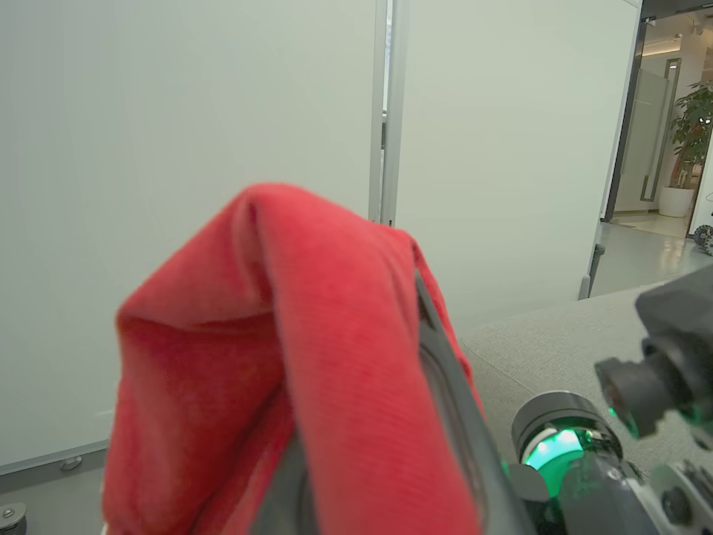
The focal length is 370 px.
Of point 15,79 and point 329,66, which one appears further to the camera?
point 329,66

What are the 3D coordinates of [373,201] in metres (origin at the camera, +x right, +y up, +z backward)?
(0.046, 0.164, -0.896)

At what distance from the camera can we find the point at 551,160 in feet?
3.718

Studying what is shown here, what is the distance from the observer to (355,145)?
0.831 meters

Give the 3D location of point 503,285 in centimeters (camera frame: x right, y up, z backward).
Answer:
(49.5, -6.1, -119.1)

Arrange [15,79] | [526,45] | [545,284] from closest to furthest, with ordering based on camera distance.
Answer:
1. [15,79]
2. [526,45]
3. [545,284]

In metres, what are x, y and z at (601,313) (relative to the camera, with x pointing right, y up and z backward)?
(0.498, -0.095, -0.704)

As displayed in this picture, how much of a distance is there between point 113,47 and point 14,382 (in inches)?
23.73

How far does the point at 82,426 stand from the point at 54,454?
0.073 metres

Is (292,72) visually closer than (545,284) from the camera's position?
Yes

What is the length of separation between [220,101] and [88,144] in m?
0.231

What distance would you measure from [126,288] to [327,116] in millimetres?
527

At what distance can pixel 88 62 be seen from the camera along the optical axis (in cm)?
57.6

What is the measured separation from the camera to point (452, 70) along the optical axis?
88.5 centimetres

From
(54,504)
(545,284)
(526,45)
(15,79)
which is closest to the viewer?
(15,79)

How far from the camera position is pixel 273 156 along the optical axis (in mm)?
756

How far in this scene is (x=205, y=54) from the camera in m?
0.646

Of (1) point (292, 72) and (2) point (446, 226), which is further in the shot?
(2) point (446, 226)

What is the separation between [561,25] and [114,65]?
1.150 meters

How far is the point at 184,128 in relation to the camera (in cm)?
66.7

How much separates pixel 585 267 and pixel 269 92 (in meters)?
1.320

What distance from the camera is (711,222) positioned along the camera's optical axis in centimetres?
309.0

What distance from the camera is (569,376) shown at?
533mm
